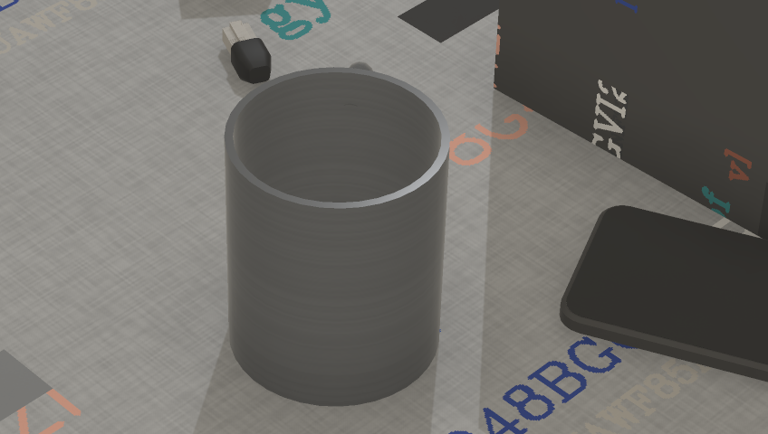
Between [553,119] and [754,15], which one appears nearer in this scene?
[754,15]

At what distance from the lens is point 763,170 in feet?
3.019

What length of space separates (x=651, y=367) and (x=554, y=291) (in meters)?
0.052

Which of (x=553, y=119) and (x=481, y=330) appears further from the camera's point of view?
(x=553, y=119)

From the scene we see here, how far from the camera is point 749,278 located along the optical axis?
91.0 centimetres

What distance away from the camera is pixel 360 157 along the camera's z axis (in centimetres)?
88.5

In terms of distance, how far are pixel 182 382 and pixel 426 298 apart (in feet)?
0.310

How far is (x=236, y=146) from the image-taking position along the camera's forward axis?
33.29 inches

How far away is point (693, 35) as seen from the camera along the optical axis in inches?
35.89

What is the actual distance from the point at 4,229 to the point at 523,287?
0.660ft

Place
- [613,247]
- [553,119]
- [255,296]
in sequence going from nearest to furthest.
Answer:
1. [255,296]
2. [613,247]
3. [553,119]

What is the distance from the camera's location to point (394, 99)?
860 mm

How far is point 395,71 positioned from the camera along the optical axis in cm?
101.5

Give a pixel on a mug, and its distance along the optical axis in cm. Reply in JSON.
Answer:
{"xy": [335, 264], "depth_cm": 82.0}

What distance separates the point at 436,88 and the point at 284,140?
0.148 metres

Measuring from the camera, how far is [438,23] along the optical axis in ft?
3.419

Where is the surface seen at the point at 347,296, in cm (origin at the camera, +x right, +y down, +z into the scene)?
(-1.3, 2.7, 83.0)

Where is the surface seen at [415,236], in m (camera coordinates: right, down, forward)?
(0.011, 0.007, 0.827)
